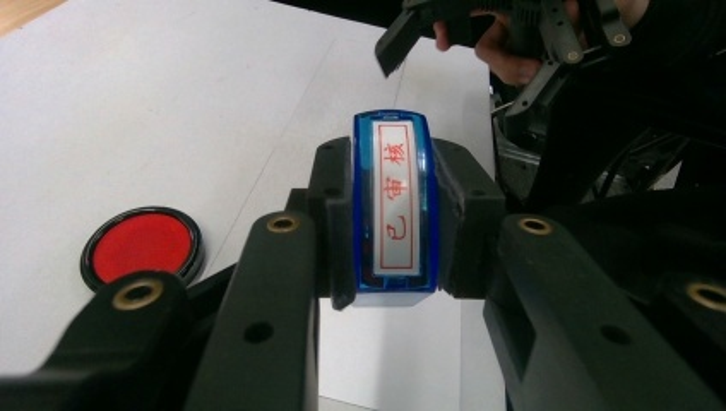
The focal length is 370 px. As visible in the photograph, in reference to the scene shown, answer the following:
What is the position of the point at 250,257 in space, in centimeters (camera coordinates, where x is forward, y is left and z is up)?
(6.8, 2.0, -0.9)

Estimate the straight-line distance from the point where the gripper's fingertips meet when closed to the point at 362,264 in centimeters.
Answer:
2.7

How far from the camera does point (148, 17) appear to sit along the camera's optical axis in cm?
42.5

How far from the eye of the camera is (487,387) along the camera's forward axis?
22.4 cm

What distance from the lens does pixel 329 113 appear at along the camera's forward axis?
367mm

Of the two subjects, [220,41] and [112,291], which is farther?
[220,41]

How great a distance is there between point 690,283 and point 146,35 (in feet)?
1.615

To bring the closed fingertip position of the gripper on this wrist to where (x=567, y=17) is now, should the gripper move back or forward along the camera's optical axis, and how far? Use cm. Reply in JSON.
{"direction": "forward", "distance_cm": 9.4}

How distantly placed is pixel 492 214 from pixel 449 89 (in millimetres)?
379

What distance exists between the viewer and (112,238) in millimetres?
235

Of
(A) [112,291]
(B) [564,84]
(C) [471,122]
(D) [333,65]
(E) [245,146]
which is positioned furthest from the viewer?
(D) [333,65]

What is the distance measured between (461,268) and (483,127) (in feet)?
1.108

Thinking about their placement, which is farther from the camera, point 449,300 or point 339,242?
point 449,300

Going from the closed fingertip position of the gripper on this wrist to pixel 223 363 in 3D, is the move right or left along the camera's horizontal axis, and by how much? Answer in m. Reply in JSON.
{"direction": "left", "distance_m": 0.023}

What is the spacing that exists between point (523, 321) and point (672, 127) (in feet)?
1.188

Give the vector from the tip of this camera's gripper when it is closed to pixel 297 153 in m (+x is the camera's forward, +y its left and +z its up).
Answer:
(0.218, 0.062, 0.041)

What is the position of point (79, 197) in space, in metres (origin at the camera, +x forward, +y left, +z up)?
(0.264, 0.203, 0.006)

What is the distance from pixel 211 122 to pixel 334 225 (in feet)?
0.965

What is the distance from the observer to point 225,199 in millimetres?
282

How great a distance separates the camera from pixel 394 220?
8.6cm

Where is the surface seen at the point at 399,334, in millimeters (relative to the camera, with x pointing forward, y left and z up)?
(237, -23, -82)

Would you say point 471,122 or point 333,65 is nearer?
point 471,122

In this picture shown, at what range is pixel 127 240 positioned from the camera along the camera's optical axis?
236 mm

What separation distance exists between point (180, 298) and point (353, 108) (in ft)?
1.103

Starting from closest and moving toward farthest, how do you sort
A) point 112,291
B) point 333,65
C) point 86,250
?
point 112,291 < point 86,250 < point 333,65

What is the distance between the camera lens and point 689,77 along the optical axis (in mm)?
308

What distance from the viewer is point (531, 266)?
6.6 cm
